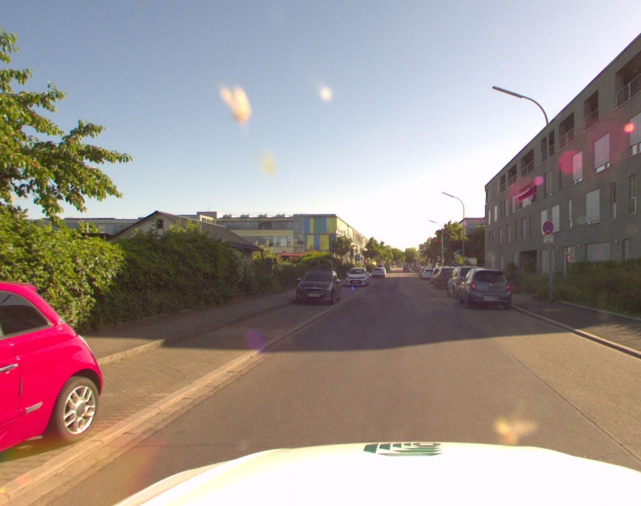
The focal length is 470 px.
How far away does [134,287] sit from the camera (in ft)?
41.1

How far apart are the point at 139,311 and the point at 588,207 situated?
109 feet

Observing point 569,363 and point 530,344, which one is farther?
point 530,344

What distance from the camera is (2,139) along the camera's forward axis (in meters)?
9.32

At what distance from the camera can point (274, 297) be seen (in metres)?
21.5

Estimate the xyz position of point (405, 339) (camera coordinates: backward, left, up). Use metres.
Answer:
(-9.57, -1.82, -1.79)

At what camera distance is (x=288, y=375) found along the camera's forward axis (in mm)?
6824

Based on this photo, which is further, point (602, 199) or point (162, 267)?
point (602, 199)

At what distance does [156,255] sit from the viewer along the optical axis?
13336 millimetres

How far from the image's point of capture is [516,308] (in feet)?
55.1

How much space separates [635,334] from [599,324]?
179 cm

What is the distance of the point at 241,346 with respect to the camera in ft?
30.8

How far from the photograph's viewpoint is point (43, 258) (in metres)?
9.09

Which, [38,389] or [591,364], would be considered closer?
[38,389]

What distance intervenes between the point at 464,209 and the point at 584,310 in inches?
1333

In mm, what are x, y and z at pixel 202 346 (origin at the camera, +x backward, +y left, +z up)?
(-9421, 2156, -1784)

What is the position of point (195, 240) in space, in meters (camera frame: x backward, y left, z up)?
(-16.46, 3.97, 0.38)

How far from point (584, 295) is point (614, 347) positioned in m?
9.29

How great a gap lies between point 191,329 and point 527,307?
12.1 metres

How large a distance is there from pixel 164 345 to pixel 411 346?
4674mm

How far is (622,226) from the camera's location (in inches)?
1096

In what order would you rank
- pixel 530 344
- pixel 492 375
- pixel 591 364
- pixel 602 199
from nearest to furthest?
pixel 492 375, pixel 591 364, pixel 530 344, pixel 602 199

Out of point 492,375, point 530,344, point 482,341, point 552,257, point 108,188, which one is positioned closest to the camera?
point 492,375
